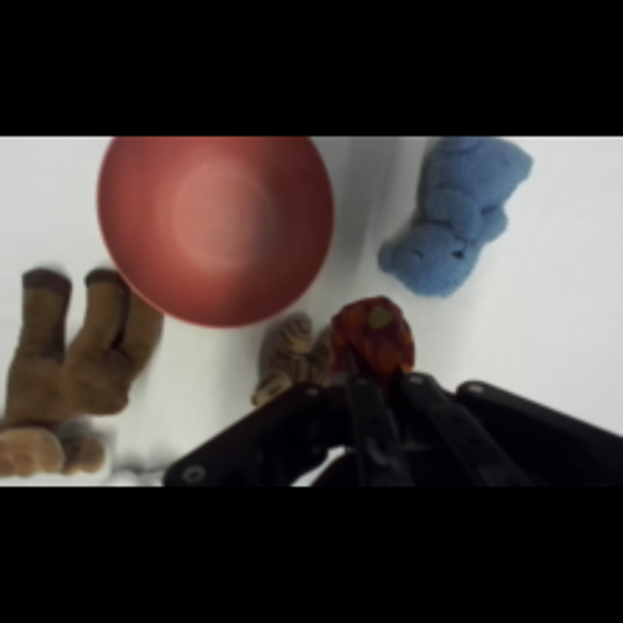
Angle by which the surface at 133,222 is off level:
64 deg
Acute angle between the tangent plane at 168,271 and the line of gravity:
33 deg
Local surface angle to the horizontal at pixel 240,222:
1 deg
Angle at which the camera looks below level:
77 deg
